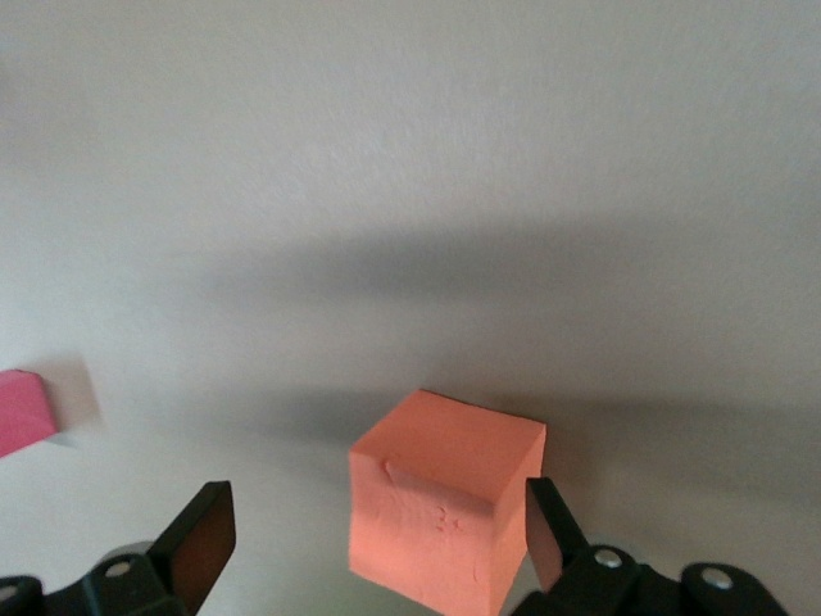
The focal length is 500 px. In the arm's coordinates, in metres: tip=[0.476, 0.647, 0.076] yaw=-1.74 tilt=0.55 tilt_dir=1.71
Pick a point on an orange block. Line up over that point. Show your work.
Orange block: pixel (443, 507)
Going straight down, the gripper lands at: (389, 482)
Gap right in the image ≈ 0.021 m
Gap up in the image ≈ -0.003 m
Image right, in the arm's axes = (cos(yaw), sin(yaw)) = (cos(-1.74), sin(-1.74)) = (-0.168, -0.986)
Image up, in the arm's axes = (-sin(yaw), cos(yaw)) = (0.986, -0.168)
Move = gap right × image right + gap up × image up = 0.021 × (-0.168, -0.986) + (-0.003) × (0.986, -0.168) = (-0.006, -0.020) m
Target = tip + move = (0.476, 0.647) + (-0.006, -0.020) = (0.470, 0.627) m
Length of the move = √((-0.006)² + (-0.020)²) = 0.021 m
Lined up before the move (within 0.02 m)? 0.021 ≥ 0.02, so no
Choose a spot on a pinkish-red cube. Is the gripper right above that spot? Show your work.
Pinkish-red cube: pixel (22, 411)
Going straight down, the gripper lands at: (389, 482)
Gap right in the image ≈ -0.321 m
Gap up in the image ≈ -0.060 m, after correcting for the viewing angle (in raw pixels, the point is above the landing spot)
Image right, in the arm's axes = (cos(yaw), sin(yaw)) = (cos(-1.74), sin(-1.74)) = (-0.168, -0.986)
Image up, in the arm's axes = (-sin(yaw), cos(yaw)) = (0.986, -0.168)
Move = gap right × image right + gap up × image up = -0.321 × (-0.168, -0.986) + (-0.060) × (0.986, -0.168) = (-0.005, 0.327) m
Target = tip + move = (0.476, 0.647) + (-0.005, 0.327) = (0.471, 0.974) m
Length of the move = √((-0.005)² + 0.327²) = 0.327 m
Lined up (within 0.02 m)? 0.327 ≥ 0.02, so no
